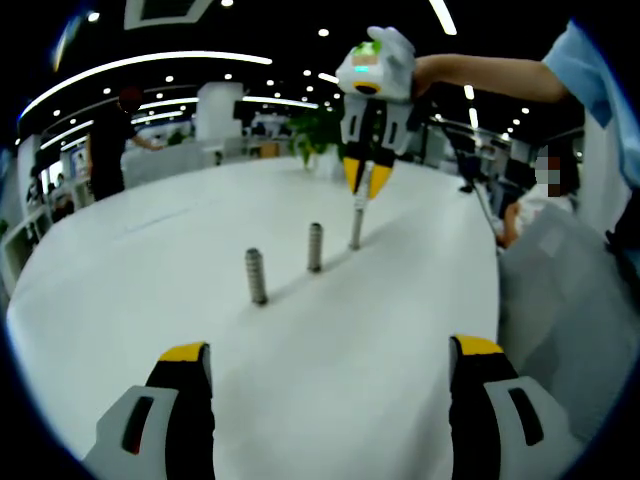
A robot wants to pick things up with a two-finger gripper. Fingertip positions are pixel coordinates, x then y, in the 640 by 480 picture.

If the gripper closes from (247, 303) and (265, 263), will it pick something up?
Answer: Yes

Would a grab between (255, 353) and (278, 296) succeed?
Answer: No

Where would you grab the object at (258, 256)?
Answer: [[245, 302], [266, 263]]

